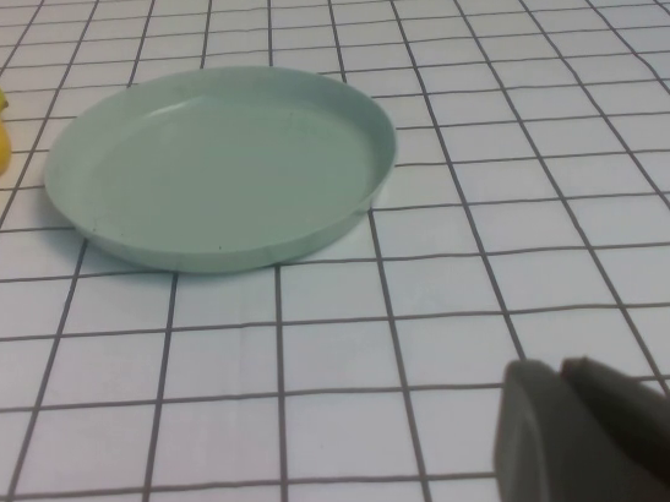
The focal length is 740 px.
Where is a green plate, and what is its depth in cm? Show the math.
Pixel: (213, 169)
Opposite edges: (45, 170), (390, 170)
Span in pixels = 390 - 45 = 345 px
True span ≈ 18.1 cm
Depth = focal length · true span / span in pixels = 740 · 18.1 / 345 = 38.8 cm
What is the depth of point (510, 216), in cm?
37.4
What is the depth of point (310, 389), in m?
0.292
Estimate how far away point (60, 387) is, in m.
0.299
